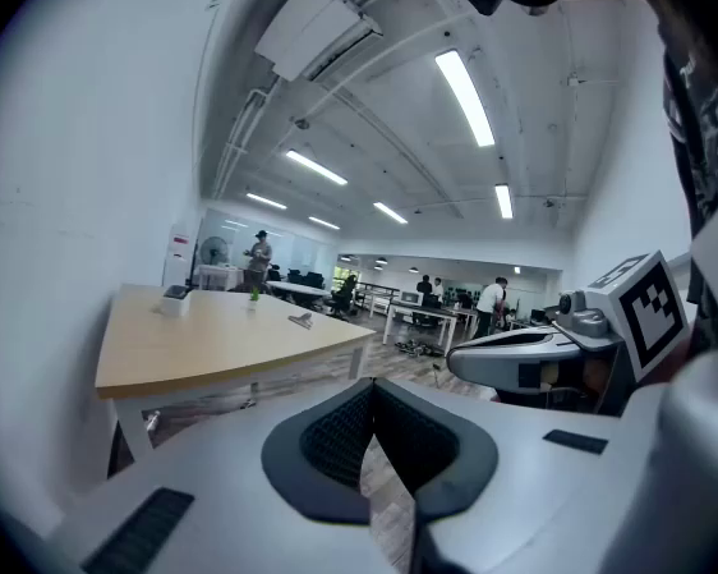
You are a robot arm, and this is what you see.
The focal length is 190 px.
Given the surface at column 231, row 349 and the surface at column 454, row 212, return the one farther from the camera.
The surface at column 454, row 212
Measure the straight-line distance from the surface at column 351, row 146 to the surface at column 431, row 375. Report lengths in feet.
Approximately 13.9 ft
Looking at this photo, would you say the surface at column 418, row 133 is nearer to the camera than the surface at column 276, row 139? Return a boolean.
True
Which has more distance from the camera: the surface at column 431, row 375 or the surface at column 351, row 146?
The surface at column 351, row 146
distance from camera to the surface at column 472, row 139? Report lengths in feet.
Approximately 7.4 ft
